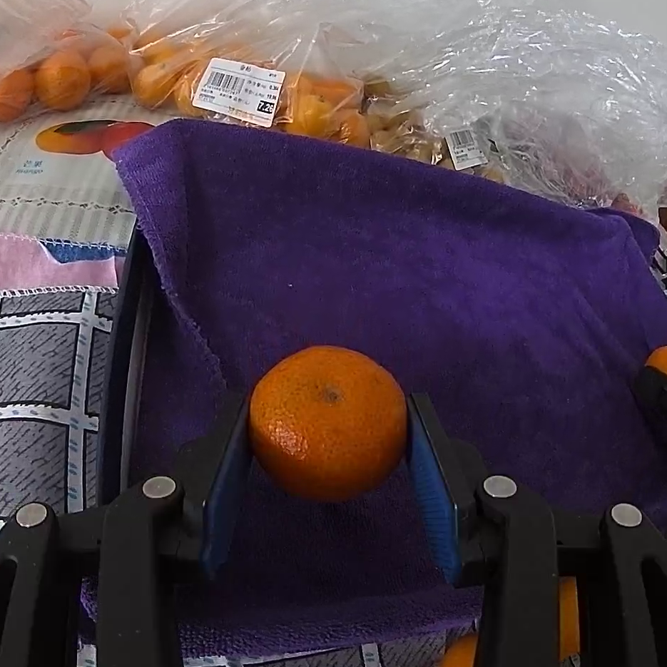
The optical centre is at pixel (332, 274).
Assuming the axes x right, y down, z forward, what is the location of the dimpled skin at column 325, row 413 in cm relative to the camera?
(-0.1, 2.8, 10.0)
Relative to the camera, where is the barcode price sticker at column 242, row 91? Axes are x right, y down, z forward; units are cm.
(-5.4, -12.5, 24.9)
